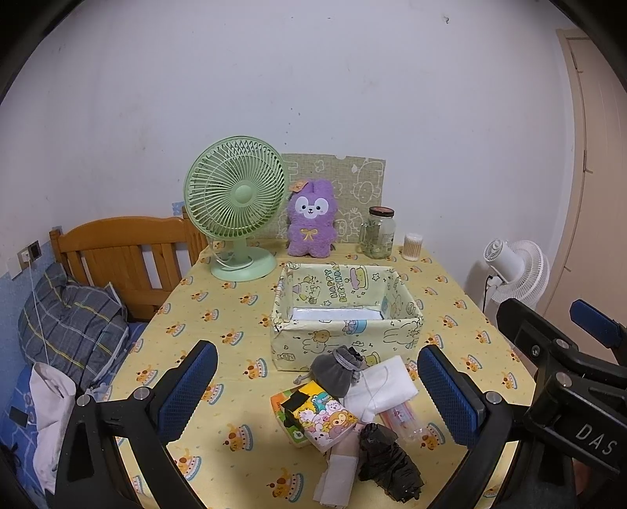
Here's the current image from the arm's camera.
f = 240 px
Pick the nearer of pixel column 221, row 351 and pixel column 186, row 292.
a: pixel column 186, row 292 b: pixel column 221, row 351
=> b
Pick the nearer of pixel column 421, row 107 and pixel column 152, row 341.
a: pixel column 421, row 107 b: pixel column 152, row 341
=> b
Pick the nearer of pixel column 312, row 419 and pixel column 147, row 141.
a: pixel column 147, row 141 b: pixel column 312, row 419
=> b
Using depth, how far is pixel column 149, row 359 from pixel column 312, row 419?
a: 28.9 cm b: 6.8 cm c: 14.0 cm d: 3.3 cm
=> a
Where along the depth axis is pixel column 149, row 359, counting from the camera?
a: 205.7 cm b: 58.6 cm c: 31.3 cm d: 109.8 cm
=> c
